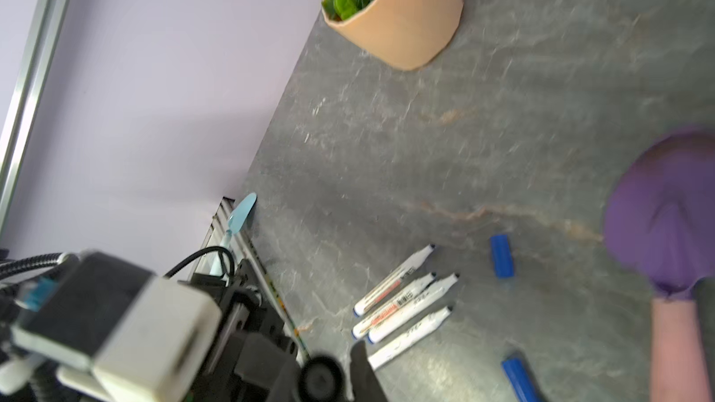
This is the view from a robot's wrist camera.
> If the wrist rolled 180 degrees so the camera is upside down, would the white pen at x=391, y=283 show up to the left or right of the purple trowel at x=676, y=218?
right
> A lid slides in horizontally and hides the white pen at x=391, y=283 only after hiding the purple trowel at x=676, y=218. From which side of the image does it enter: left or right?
right
